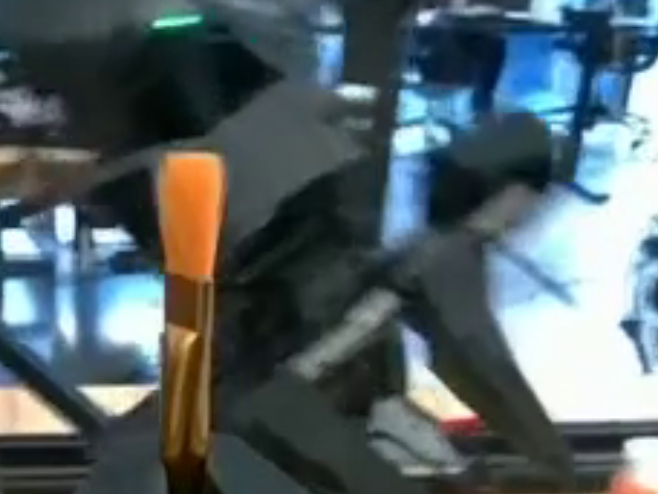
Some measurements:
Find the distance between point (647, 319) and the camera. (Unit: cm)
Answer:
Estimated at 253.7 cm.
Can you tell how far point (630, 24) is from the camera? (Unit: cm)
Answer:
About 485.9 cm from the camera.
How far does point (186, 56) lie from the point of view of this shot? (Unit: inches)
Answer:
Point (186, 56) sits about 11.9 in away.
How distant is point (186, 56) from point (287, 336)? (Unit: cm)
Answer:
About 9.5 cm.
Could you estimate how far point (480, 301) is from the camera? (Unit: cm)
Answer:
Point (480, 301) sits about 30.5 cm away.
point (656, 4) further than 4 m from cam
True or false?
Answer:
true
